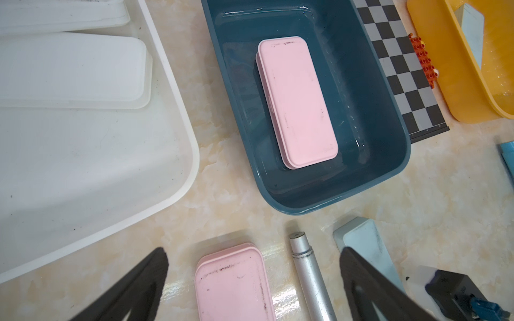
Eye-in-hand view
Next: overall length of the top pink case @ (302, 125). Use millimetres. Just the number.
194
